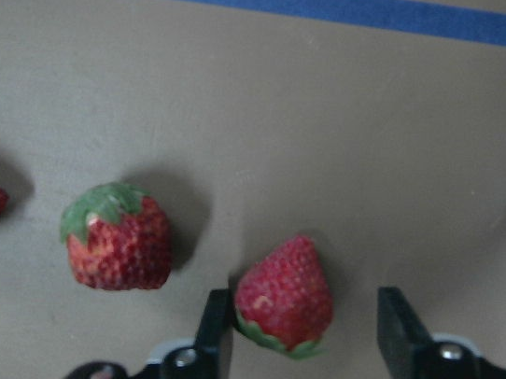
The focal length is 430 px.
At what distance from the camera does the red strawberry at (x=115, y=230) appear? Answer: I'd say 12.4 centimeters.
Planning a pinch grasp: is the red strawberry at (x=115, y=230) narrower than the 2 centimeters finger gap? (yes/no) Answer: No
